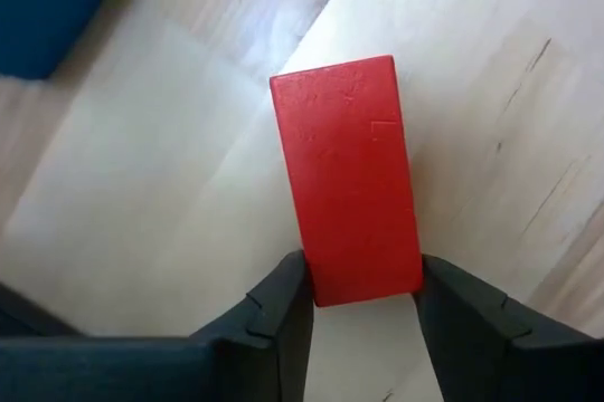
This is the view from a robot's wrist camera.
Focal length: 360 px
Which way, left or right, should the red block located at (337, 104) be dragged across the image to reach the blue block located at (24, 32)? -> left
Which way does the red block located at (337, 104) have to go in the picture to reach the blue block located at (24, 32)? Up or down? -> up
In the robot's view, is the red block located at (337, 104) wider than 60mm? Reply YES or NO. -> NO
